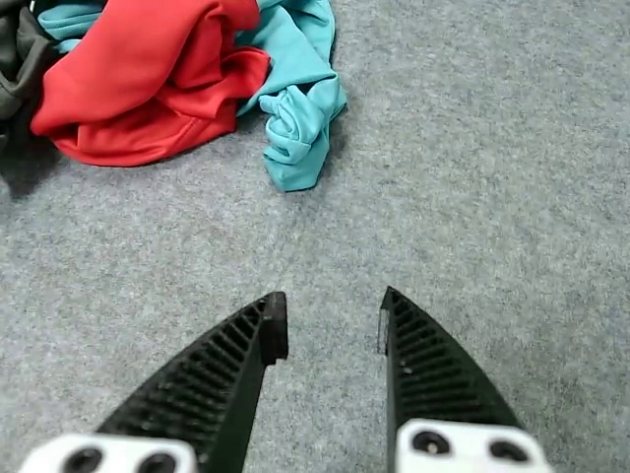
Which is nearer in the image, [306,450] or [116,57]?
[306,450]

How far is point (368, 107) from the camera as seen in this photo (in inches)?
13.81

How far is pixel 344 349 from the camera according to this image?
280 mm

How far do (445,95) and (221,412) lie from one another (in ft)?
1.067

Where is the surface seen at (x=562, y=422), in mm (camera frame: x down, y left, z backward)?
(109, -149, -257)

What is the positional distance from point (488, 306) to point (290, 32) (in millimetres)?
244

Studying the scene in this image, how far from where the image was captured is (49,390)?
0.283m

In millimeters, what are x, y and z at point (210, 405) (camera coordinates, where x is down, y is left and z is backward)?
(35, 18, -90)

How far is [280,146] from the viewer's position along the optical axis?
0.299m

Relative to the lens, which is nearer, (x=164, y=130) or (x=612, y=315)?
(x=612, y=315)

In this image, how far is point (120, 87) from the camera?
0.305 metres

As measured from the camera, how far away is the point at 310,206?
0.321 meters

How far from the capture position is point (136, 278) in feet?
1.011

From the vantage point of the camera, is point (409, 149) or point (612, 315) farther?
point (409, 149)

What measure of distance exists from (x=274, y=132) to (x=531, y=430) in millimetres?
239

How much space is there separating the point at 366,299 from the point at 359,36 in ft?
0.743

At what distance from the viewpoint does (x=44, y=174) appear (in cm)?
34.6

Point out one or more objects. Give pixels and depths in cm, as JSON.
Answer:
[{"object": "dark cloth", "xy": [21, 48], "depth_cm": 32.0}, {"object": "red shirt", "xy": [148, 79], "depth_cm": 30.6}, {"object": "teal shirt", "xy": [295, 99], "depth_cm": 31.0}]
